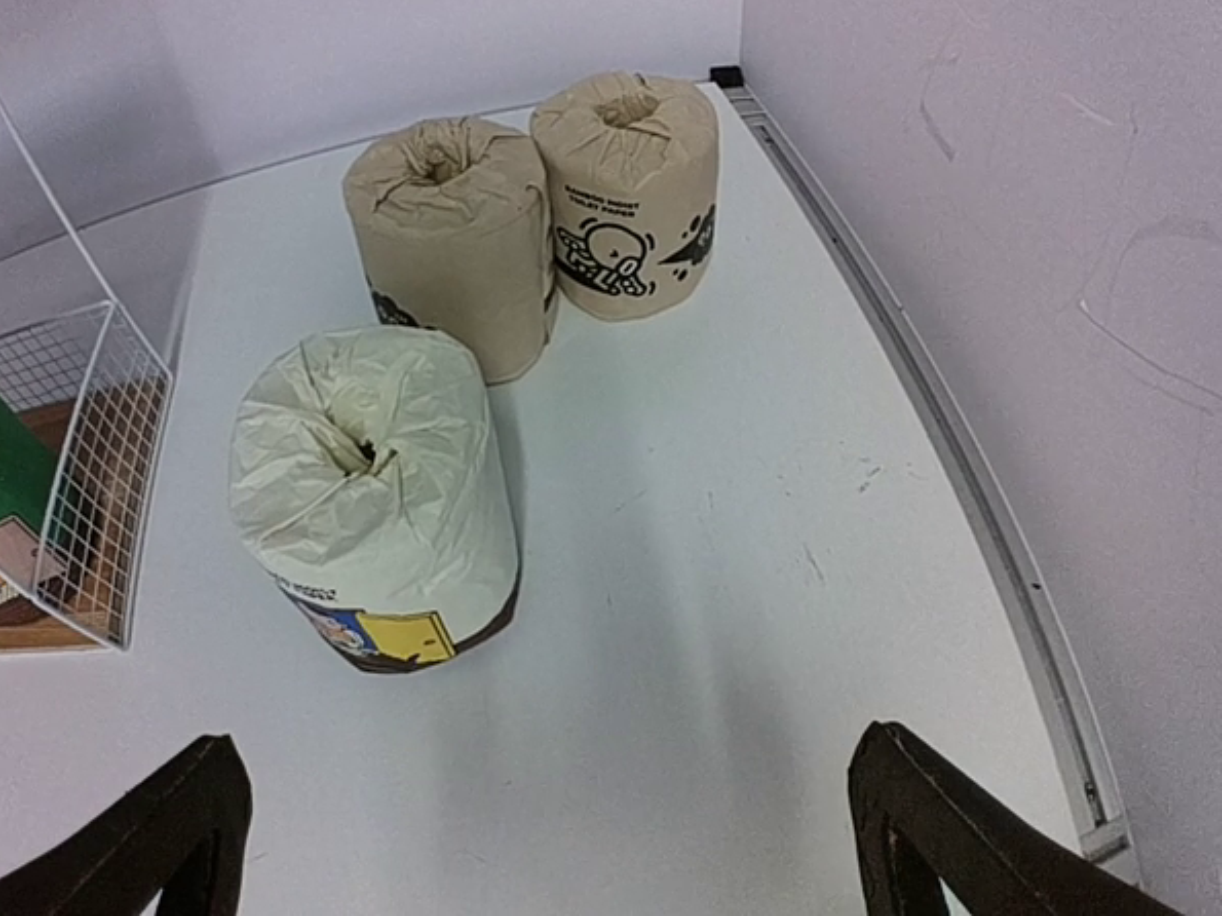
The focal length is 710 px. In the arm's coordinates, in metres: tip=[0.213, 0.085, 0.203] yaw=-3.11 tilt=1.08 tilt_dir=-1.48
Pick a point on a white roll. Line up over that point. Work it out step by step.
White roll: pixel (370, 506)
Spot straight below the gripper: (603, 833)
Error right in the image ~ -0.070 m
Error up in the image ~ 0.102 m
Image right, in the arm's axes = (cos(yaw), sin(yaw)) = (cos(-3.11), sin(-3.11)) = (-1.000, -0.032)
Image up, in the arm's axes = (-sin(yaw), cos(yaw)) = (0.032, -1.000)
Move = error right * image right + error up * image up = -0.070 * (-1.000, -0.032) + 0.102 * (0.032, -1.000) = (0.073, -0.100) m
New position = tip + move = (0.213, 0.085) + (0.073, -0.100) = (0.286, -0.015) m
Distance to move = sqrt(0.073**2 + (-0.100)**2) = 0.124 m
Already lined up (within 0.02 m)? 0.124 >= 0.02, so no
